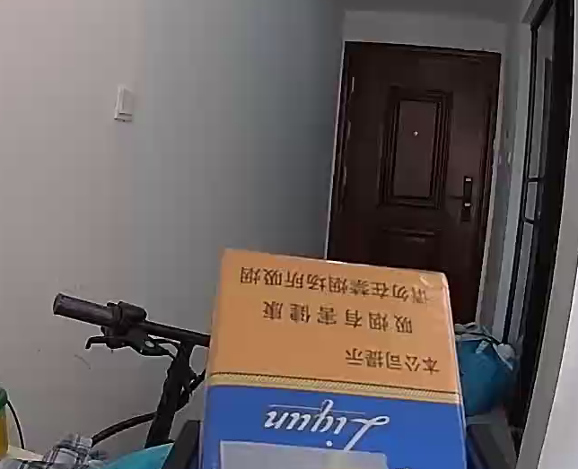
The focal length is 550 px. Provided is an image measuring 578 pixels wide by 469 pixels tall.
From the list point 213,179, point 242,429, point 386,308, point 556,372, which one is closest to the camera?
point 242,429

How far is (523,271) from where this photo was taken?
111.73 inches

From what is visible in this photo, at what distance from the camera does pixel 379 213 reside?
425.7cm

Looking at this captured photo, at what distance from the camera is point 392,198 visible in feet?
13.852

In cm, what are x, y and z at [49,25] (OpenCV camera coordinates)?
(-54.4, -48.2, 110.8)

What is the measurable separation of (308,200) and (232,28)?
1.694 metres

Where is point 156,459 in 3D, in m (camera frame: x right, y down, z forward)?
(-0.128, 0.209, 0.480)

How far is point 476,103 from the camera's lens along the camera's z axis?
156.77 inches

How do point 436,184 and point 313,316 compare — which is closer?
point 313,316

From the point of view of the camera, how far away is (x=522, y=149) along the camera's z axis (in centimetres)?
306.8

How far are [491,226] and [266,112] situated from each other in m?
2.104

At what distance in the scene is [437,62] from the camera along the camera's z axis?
4042 mm

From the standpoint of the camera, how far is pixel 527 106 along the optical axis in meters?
3.017

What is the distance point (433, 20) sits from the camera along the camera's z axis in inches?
158.69

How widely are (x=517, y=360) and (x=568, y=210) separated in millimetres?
1298

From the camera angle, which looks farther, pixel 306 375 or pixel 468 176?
pixel 468 176

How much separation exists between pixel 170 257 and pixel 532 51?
2.469 metres

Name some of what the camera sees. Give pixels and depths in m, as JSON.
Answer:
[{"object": "bicycle handlebar", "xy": [126, 317], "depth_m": 0.867}]
